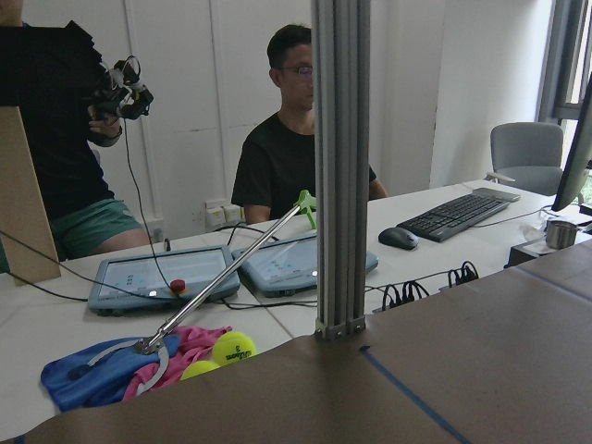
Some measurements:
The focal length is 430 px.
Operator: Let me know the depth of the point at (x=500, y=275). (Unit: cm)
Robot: 76.9 cm
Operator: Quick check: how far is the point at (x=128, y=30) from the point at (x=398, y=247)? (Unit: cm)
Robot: 174.3 cm
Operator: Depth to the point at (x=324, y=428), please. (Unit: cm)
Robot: 45.4 cm
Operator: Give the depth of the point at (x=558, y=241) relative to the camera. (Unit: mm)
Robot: 941 mm
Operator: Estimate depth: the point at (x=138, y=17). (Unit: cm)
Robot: 206.7 cm
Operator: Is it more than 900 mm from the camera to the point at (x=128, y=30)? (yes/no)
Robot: yes
